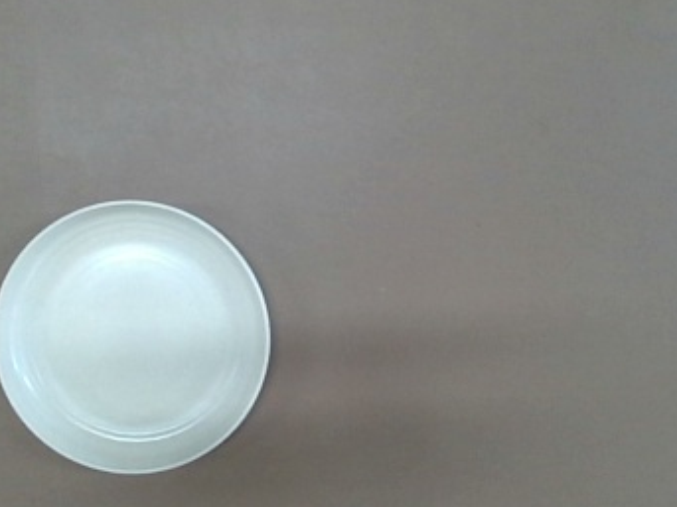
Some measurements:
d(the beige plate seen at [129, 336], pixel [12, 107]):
18.7cm
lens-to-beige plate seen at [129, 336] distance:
55.1cm
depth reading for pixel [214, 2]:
54.5cm
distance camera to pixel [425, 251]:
57.8cm
